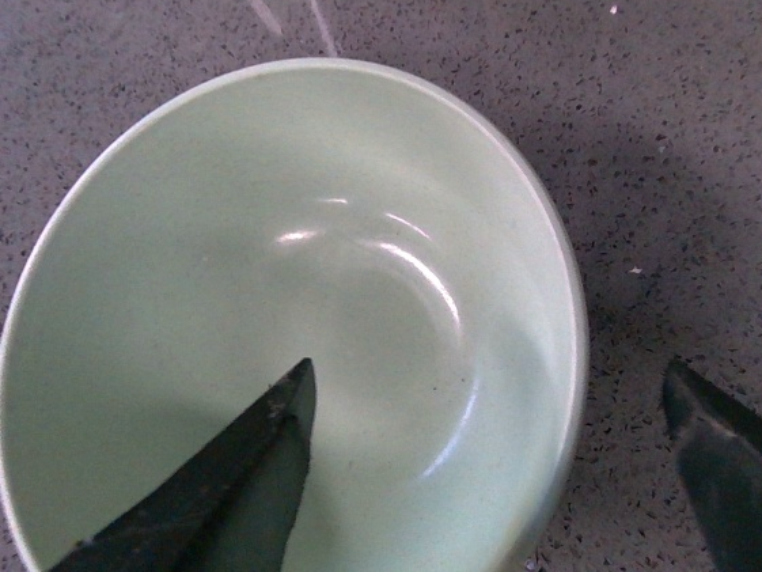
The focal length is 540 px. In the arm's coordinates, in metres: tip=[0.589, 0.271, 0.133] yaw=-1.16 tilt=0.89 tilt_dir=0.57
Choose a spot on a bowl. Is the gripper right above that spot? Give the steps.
Bowl: pixel (285, 326)
Going straight down, the gripper lands at: (497, 399)
Gap right in the image: about -0.068 m
Gap up in the image: about 0.023 m
Image right, in the arm's axes = (cos(yaw), sin(yaw)) = (cos(-1.16), sin(-1.16)) = (0.399, -0.917)
Image up, in the arm's axes = (-sin(yaw), cos(yaw)) = (0.917, 0.399)
Move = gap right * image right + gap up * image up = -0.068 * (0.399, -0.917) + 0.023 * (0.917, 0.399) = (-0.006, 0.072) m
New position = tip + move = (0.589, 0.271) + (-0.006, 0.072) = (0.583, 0.343) m
Length of the move = sqrt((-0.006)^2 + 0.072^2) = 0.072 m
Lined up (within 0.02 m)? 0.072 >= 0.02, so no
